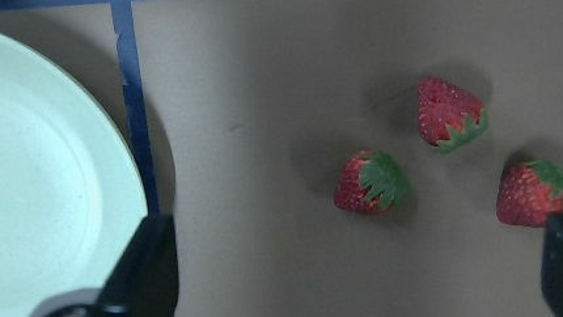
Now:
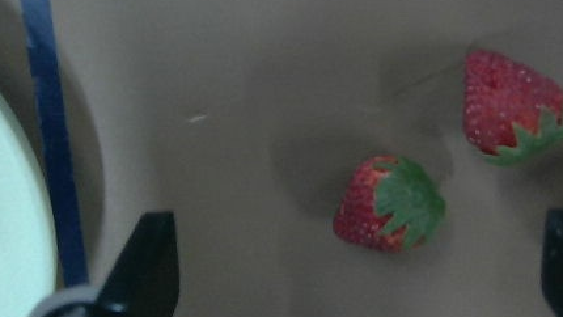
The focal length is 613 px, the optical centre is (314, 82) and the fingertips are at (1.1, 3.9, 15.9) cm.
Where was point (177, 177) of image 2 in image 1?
[225, 171]
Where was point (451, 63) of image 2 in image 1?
[409, 85]
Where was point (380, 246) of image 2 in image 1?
[364, 210]
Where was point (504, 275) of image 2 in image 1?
[454, 232]
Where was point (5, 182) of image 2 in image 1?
[109, 178]
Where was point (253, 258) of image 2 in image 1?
[278, 226]
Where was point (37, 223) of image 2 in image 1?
[134, 204]
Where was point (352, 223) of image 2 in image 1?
[345, 195]
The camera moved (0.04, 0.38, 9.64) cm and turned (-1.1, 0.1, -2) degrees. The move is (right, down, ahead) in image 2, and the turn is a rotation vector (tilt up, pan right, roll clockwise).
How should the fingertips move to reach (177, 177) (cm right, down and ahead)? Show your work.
In image 1: (225, 171)
Lens distortion: small
Without the rotation = (225, 171) rotated by (1.1, -0.1, 2) degrees = (221, 156)
Disparity in x = 221 - 177 = 44 px
Pixels from centre = 221 - 314 = -93 px
Depth = (focal length · move right - pixels from centre · move ahead) / disparity = (613 · 0.04 - (-93) · 9.64) / 44 = (24.52 - (-896.52)) / 44 = 921.04 / 44 = 20.9 cm
Right of the camera = (x - centre x) · depth / focal length = (177 - 314) · 20.9 / 613 = -4.7 cm
Down from the camera = (y - centre y) · depth / focal length = (177 - 82) · 20.9 / 613 = 3.2 cm
From the fingertips = (right, down, depth) - fingertips = (-4.7, 3.2, 20.9) - (1.1, 3.9, 15.9) = (-5.8, -0.7, 5.0) cm
Would the fingertips close on that exact spot? no
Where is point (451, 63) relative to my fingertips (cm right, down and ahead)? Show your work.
In image 1: (409, 85)
Lens distortion: small
Without the rotation = (409, 85) rotated by (1.1, -0.1, 2) degrees = (408, 77)
Disparity in x = 408 - 451 = -43 px
Pixels from centre = 408 - 314 = 94 px
Depth = (focal length · move right - pixels from centre · move ahead) / disparity = (613 · 0.04 - 94 · 9.64) / (-43) = (24.52 - 906.16) / (-43) = -881.64 / (-43) = 20.5 cm
Right of the camera = (x - centre x) · depth / focal length = (451 - 314) · 20.5 / 613 = 4.6 cm
Down from the camera = (y - centre y) · depth / focal length = (63 - 82) · 20.5 / 613 = -0.6 cm
From the fingertips = (right, down, depth) - fingertips = (4.6, -0.6, 20.5) - (1.1, 3.9, 15.9) = (3.5, -4.5, 4.6) cm
Would the fingertips close on that exact spot? no
